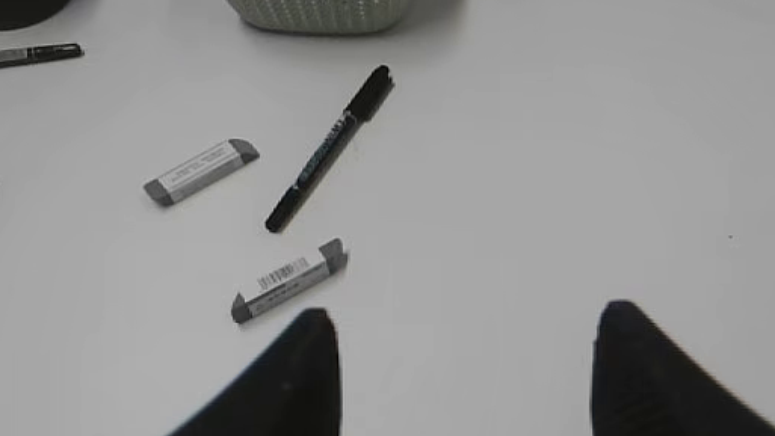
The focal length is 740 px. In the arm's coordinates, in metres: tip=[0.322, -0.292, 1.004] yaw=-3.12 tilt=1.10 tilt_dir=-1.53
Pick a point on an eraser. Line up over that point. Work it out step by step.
Eraser: at (289, 281)
Going straight down, the gripper lands: below the image
Offset right in the image ≈ -0.095 m
Offset up in the image ≈ 0.151 m
Image right, in the arm's axes = (cos(yaw), sin(yaw)) = (cos(-3.12), sin(-3.12)) = (-1.000, -0.022)
Image up, in the arm's axes = (-sin(yaw), cos(yaw)) = (0.022, -1.000)
Move = offset right × image right + offset up × image up = -0.095 × (-1.000, -0.022) + 0.151 × (0.022, -1.000) = (0.098, -0.149) m
Goal = tip + move = (0.322, -0.292) + (0.098, -0.149) = (0.420, -0.441) m
Length of the move = √(0.098² + (-0.149)²) = 0.178 m
Lined up before moving (within 0.02 m)? 0.178 ≥ 0.02, so no
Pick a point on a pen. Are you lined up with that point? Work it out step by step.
Pen: at (327, 147)
Going straight down, the gripper lands: below the image
Offset right in the image ≈ -0.086 m
Offset up in the image ≈ 0.248 m
Image right, in the arm's axes = (cos(yaw), sin(yaw)) = (cos(-3.12), sin(-3.12)) = (-1.000, -0.022)
Image up, in the arm's axes = (-sin(yaw), cos(yaw)) = (0.022, -1.000)
Move = offset right × image right + offset up × image up = -0.086 × (-1.000, -0.022) + 0.248 × (0.022, -1.000) = (0.091, -0.246) m
Goal = tip + move = (0.322, -0.292) + (0.091, -0.246) = (0.413, -0.538) m
Length of the move = √(0.091² + (-0.246)²) = 0.262 m
Lined up (within 0.02 m)? 0.262 ≥ 0.02, so no
